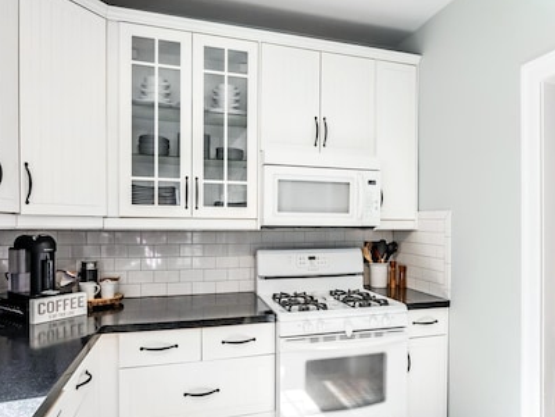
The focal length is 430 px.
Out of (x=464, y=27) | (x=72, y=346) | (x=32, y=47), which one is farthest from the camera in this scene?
(x=464, y=27)

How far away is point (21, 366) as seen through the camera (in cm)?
145

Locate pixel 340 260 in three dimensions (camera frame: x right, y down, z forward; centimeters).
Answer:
(43, 35, 281)

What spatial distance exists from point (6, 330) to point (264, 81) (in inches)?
70.6

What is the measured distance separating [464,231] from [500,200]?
328 millimetres

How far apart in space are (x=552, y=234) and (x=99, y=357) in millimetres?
2103

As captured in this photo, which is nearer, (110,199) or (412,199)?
(110,199)

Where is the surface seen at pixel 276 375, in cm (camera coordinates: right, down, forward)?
(0, 86, 213)

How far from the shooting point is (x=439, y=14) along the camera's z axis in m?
2.61

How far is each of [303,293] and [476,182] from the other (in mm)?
1176

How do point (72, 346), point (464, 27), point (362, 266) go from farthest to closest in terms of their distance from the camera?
point (362, 266) → point (464, 27) → point (72, 346)

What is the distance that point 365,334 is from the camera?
219cm

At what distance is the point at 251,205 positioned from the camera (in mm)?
2490

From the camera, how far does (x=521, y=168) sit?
193 cm

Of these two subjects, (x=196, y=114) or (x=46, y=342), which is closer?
(x=46, y=342)

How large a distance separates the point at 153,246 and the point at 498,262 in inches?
76.9

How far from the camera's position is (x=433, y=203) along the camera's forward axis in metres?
2.64

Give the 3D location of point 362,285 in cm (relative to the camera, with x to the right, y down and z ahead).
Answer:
(60, 54, 291)

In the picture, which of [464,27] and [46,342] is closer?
[46,342]

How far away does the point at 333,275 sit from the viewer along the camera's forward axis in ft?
9.18

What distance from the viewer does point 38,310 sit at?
1.99 m

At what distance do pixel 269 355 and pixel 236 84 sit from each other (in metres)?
1.51

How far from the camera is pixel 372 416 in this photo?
7.19 ft
